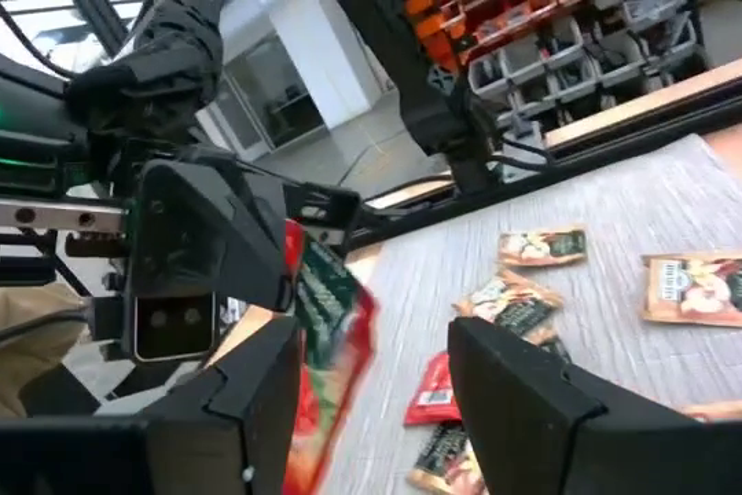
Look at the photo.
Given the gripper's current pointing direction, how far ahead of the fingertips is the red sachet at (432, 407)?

Approximately 162 millimetres

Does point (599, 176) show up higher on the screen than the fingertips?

Yes

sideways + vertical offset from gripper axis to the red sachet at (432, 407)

Right: 61 millimetres, down: 161 millimetres

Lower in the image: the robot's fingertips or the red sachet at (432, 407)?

The red sachet at (432, 407)

